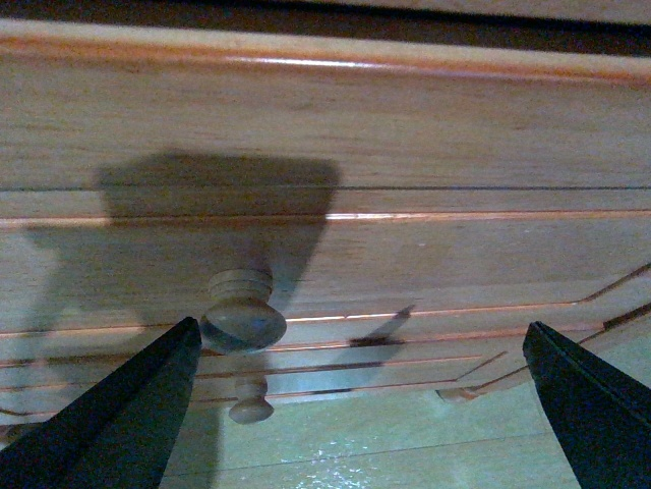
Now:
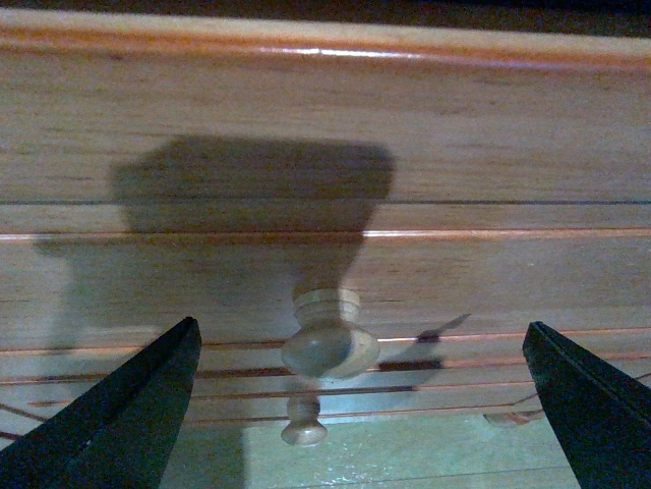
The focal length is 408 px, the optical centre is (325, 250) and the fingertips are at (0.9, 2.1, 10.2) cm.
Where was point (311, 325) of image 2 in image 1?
[220, 303]
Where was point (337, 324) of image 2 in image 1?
[242, 302]
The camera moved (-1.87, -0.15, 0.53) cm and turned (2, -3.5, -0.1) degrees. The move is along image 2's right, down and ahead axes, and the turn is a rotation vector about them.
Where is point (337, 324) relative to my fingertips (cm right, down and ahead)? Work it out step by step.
Same point in image 1: (242, 302)
Lens distortion: small
Corrected for the turn = (242, 302) rotated by (-2, 3.5, 0.1) degrees = (267, 316)
Disparity in x = 267 - 337 = -70 px
Pixels from centre = 267 - 325 = -58 px
Depth = (focal length · move right - pixels from centre · move ahead) / disparity = (408 · (-1.87) - (-58) · 0.53) / (-70) = (-762.96 - (-30.74)) / (-70) = -732.22 / (-70) = 10.5 cm
Right of the camera = (x - centre x) · depth / focal length = (337 - 325) · 10.5 / 408 = 0.3 cm
Down from the camera = (y - centre y) · depth / focal length = (324 - 250) · 10.5 / 408 = 1.9 cm
From the fingertips = (right, down, depth) - fingertips = (0.3, 1.9, 10.5) - (0.9, 2.1, 10.2) = (-0.6, -0.2, 0.3) cm
Between the fingers? yes
